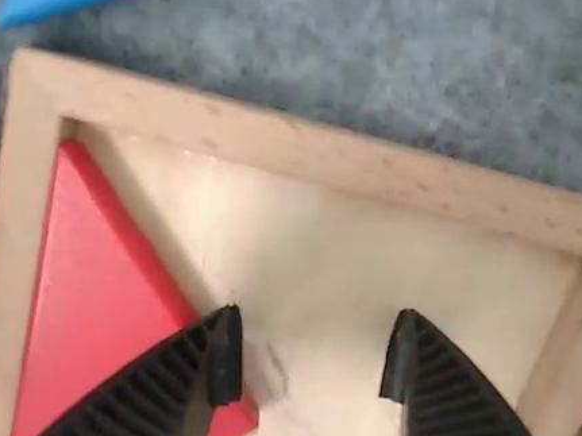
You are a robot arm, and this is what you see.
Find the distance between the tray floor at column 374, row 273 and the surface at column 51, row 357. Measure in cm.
7
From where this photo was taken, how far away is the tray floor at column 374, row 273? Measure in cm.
12
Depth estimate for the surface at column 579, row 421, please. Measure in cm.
13
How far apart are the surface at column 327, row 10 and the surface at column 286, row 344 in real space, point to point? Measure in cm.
7
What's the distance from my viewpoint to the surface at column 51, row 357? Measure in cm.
12
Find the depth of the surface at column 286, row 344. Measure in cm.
13
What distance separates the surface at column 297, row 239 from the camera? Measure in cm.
12
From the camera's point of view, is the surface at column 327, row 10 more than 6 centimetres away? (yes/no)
yes
